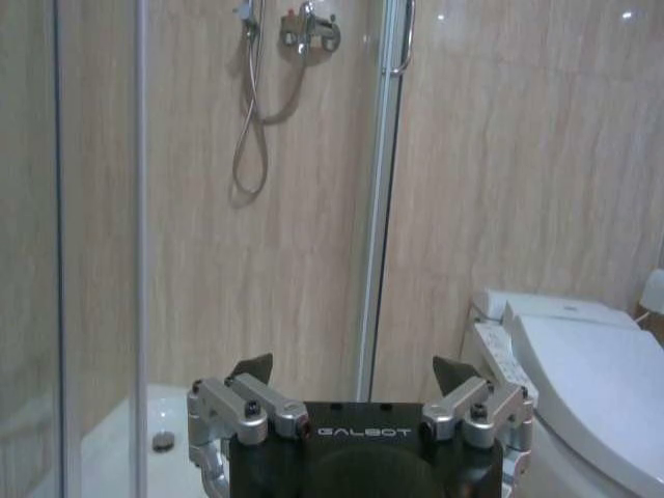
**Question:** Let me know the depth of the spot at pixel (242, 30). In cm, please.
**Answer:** 118.7 centimeters

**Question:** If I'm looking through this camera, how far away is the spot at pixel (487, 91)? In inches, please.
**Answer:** 48.1 inches

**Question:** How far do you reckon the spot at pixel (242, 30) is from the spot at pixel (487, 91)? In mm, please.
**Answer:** 889 millimeters

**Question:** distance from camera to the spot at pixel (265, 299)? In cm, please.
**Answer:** 126.3 centimeters

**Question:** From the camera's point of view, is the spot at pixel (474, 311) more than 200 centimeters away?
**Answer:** no

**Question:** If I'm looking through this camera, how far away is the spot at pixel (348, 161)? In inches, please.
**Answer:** 48.4 inches

